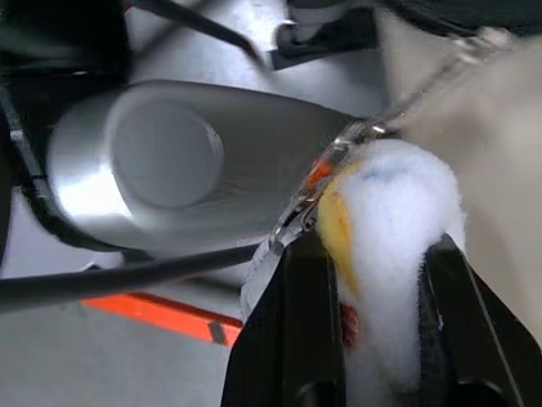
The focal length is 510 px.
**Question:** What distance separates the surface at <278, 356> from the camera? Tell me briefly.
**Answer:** I'd estimate 6.6 centimeters.

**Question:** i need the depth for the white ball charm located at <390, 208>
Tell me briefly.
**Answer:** Depth: 7.7 centimeters.

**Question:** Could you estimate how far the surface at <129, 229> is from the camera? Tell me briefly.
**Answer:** 25.3 centimeters.

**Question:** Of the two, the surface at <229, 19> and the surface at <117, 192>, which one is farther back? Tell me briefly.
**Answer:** The surface at <229, 19>, by depth.

